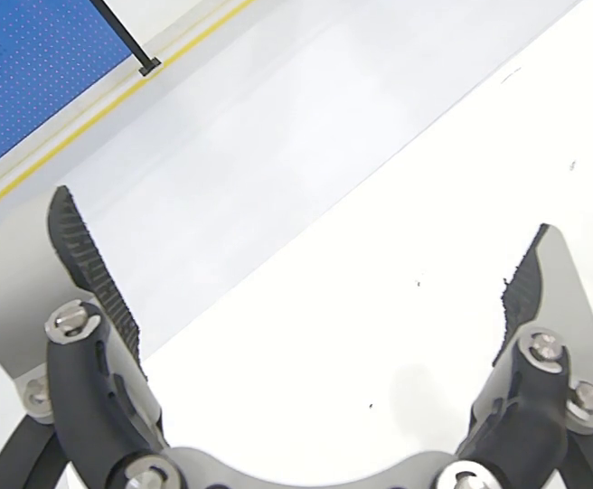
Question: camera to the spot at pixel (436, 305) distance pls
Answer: 36.8 cm

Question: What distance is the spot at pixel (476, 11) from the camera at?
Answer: 160.5 cm

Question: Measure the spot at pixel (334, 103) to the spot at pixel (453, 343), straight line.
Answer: 146.0 cm

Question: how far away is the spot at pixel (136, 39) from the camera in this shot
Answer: 250.0 cm

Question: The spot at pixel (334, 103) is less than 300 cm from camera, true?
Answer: yes

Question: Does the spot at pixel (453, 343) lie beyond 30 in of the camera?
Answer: no

